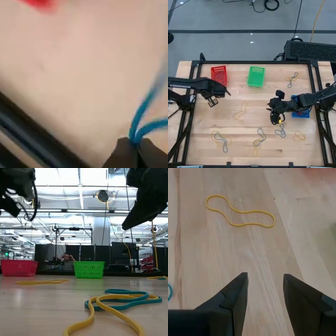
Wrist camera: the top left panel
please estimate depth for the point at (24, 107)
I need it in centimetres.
27.1 cm

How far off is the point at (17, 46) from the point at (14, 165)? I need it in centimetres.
12.1 cm

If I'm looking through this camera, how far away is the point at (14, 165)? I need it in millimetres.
286 mm

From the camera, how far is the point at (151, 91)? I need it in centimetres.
21.0 cm

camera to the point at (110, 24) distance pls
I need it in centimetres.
21.0 cm

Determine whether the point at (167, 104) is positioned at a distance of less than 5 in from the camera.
No

